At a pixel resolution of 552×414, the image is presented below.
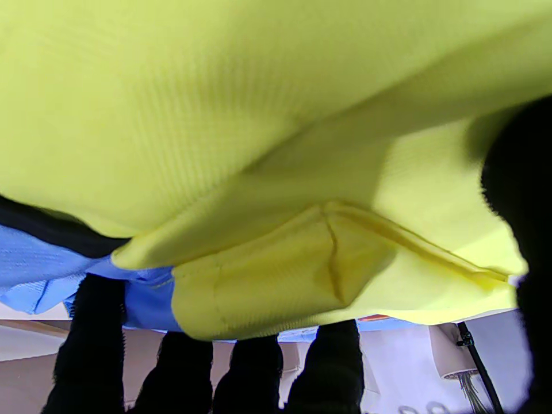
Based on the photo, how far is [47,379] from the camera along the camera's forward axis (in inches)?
13.72

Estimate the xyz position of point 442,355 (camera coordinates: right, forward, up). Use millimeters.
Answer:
(450, 885, -402)

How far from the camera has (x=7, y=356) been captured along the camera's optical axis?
0.339 m

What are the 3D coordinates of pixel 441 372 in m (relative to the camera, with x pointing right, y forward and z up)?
(0.433, 0.859, -0.437)

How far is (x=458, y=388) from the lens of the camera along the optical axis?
875 millimetres

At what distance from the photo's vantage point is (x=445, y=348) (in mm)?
909

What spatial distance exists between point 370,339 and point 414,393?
159 mm

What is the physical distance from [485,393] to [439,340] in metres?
0.177

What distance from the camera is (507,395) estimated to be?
88.0 cm

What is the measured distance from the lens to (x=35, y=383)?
341 mm

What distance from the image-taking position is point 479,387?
897 mm

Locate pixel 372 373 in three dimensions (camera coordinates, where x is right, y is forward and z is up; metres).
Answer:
(0.215, 0.723, -0.374)

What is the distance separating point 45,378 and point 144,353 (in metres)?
0.115

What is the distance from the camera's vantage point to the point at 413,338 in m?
0.881

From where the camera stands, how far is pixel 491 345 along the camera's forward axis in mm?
934
